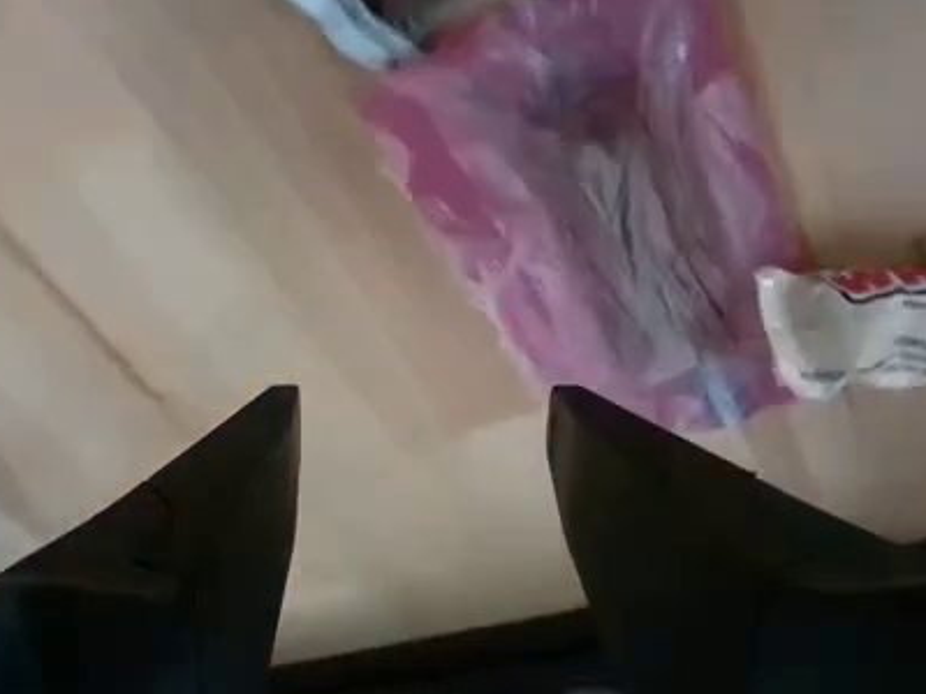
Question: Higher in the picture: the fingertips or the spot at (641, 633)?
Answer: The fingertips.

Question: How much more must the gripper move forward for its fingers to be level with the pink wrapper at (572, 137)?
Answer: 4.0 cm.

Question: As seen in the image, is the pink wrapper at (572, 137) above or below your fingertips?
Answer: Above.

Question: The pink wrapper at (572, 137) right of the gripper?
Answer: Yes.

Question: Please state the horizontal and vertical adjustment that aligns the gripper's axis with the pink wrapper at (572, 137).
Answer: Right: 2.5 cm and up: 3.5 cm.

